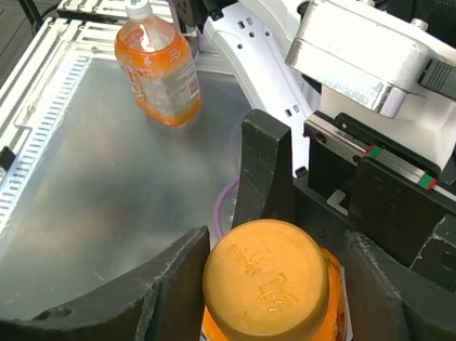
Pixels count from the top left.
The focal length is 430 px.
fingertip distance (the bottle at (x=274, y=319)) ... 3.7cm
